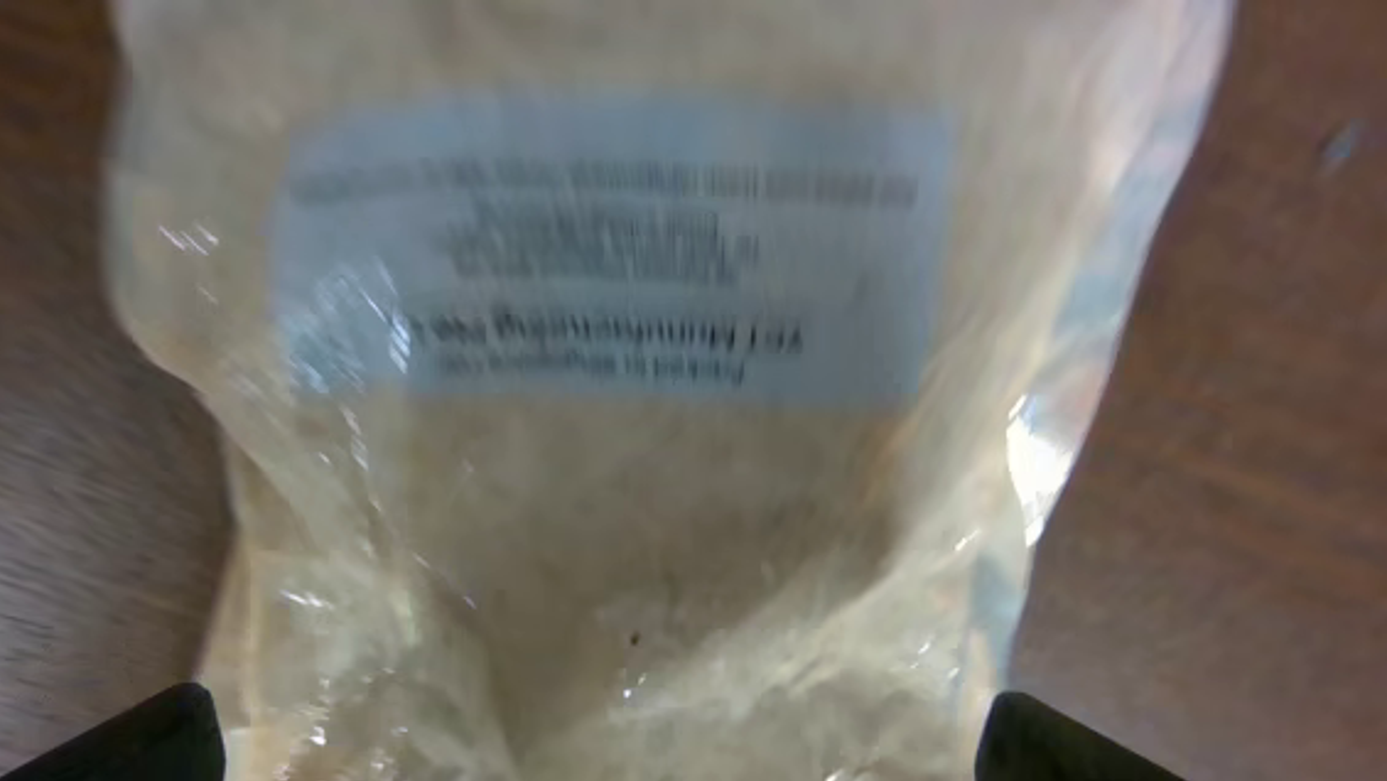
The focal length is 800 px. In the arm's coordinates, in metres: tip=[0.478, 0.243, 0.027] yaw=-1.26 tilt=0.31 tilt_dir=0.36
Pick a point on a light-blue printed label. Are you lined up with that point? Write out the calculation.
Light-blue printed label: pixel (617, 251)
Spot straight below the gripper: (599, 636)
Error right in the image: about 0.003 m
Error up in the image: about 0.060 m
Image right, in the arm's axes = (cos(yaw), sin(yaw)) = (cos(-1.26), sin(-1.26)) = (0.306, -0.952)
Image up, in the arm's axes = (-sin(yaw), cos(yaw)) = (0.952, 0.306)
Move = error right * image right + error up * image up = 0.003 * (0.306, -0.952) + 0.060 * (0.952, 0.306) = (0.058, 0.016) m
Goal = tip + move = (0.478, 0.243) + (0.058, 0.016) = (0.536, 0.259) m
Length of the move = sqrt(0.058^2 + 0.016^2) = 0.060 m
Lined up (within 0.02 m)? 0.060 >= 0.02, so no
